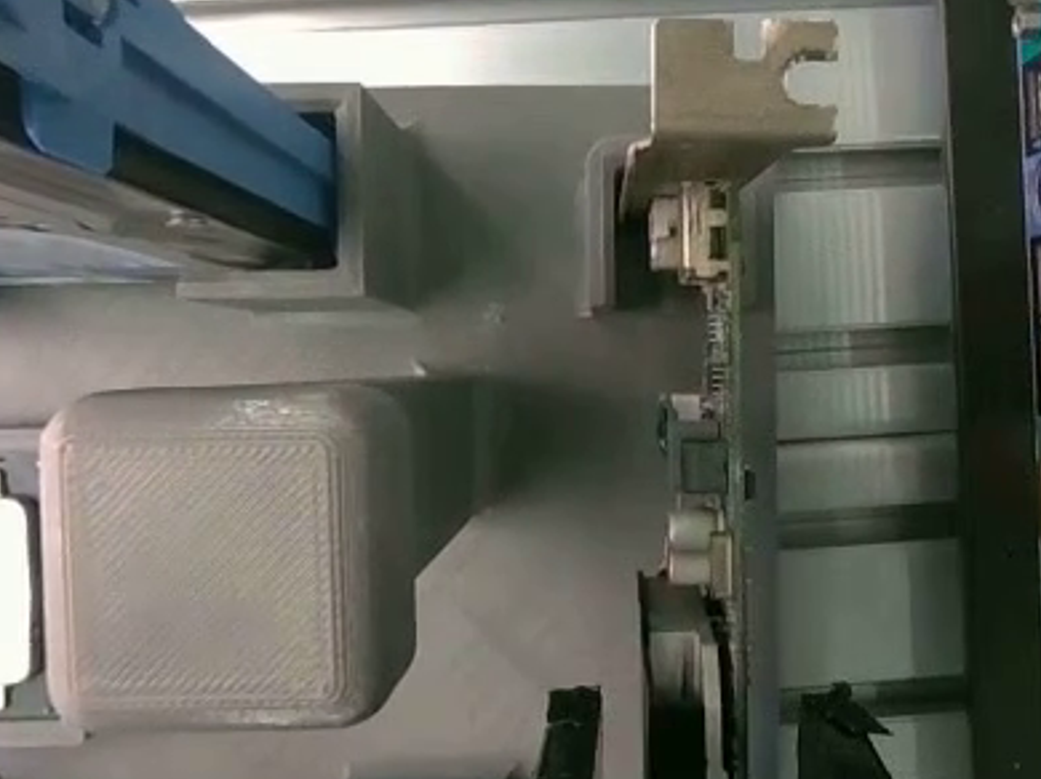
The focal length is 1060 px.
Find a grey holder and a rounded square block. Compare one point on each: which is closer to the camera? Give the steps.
Grey holder: pixel (377, 206), depth ≈ 19.5 cm
Rounded square block: pixel (222, 556), depth ≈ 8.6 cm
Comparison: 8.6 < 19.5
Closer to the camera: rounded square block
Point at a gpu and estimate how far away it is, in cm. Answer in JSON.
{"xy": [698, 550], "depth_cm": 15.7}
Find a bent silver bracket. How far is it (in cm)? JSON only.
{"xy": [743, 92], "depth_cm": 10.6}
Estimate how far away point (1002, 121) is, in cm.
21.4
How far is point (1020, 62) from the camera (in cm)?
21.2
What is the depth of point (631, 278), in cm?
19.9
